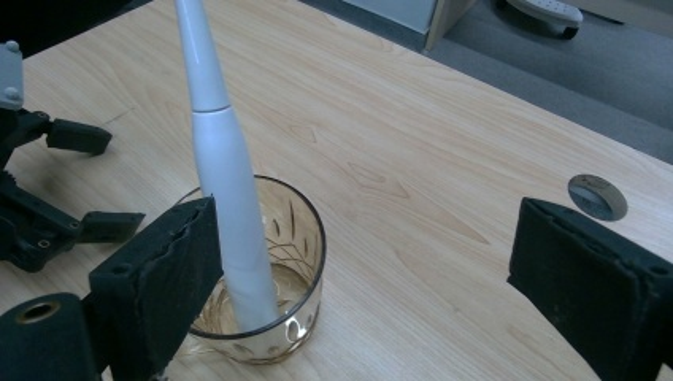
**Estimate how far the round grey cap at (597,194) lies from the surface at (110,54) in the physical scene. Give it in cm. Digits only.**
51.9

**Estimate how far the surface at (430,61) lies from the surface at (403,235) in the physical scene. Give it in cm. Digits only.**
23.3

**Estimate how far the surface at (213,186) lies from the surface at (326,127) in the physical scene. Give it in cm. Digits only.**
19.9

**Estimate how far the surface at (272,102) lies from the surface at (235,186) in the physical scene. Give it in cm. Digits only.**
21.8

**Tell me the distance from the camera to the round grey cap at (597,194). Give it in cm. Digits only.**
31.9

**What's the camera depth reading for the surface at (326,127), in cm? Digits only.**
33.2

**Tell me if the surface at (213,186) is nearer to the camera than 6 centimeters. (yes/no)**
no

